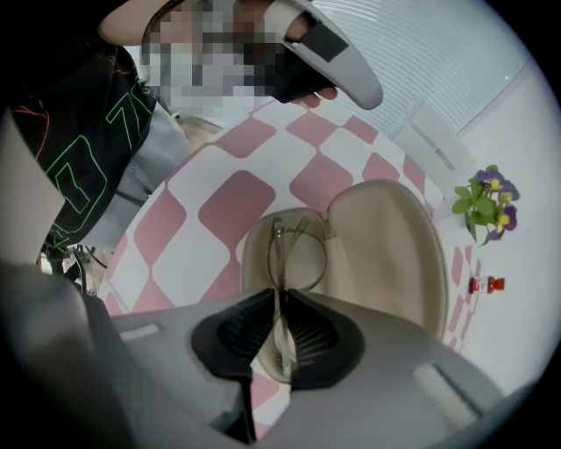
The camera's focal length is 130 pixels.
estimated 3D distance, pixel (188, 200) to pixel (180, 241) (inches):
2.0
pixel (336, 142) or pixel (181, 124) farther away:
pixel (181, 124)
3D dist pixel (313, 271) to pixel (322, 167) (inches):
5.3
